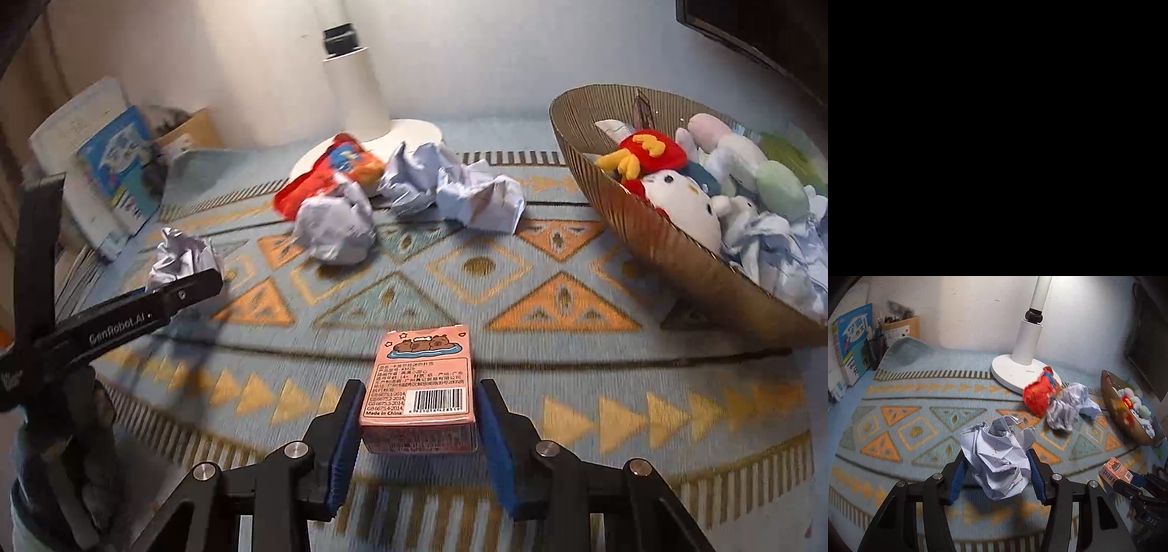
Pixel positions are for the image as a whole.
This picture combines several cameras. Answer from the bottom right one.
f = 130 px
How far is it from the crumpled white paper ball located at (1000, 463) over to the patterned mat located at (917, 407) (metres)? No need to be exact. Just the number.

0.16

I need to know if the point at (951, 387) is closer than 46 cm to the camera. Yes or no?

yes

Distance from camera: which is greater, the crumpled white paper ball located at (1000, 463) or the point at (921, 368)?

point at (921, 368)

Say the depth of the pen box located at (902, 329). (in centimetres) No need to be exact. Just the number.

18

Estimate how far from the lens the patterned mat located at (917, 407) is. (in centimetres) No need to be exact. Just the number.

17

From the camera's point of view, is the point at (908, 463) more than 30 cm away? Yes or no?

no

